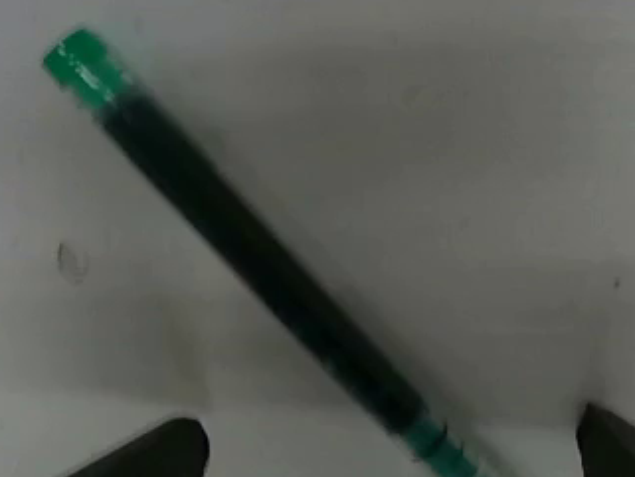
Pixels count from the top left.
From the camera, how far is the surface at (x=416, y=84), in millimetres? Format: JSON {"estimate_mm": 124}
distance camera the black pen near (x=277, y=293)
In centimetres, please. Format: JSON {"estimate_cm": 13.9}
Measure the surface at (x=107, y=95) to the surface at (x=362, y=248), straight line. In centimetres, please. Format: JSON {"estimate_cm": 4.8}
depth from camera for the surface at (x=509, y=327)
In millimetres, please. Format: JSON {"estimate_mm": 138}
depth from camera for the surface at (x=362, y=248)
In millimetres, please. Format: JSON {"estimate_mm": 138}
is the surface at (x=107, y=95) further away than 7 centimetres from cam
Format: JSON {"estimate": true}
